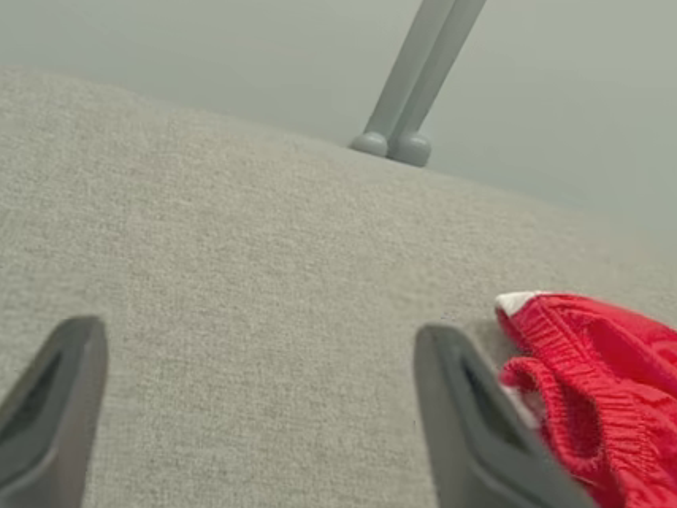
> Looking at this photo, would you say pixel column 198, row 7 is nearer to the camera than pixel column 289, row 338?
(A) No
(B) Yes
(A) No
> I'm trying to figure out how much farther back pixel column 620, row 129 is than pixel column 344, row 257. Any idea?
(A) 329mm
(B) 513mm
(B) 513mm
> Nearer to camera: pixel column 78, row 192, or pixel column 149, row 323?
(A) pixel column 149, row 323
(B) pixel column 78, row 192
(A) pixel column 149, row 323
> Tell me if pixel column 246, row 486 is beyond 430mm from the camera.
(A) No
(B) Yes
(A) No
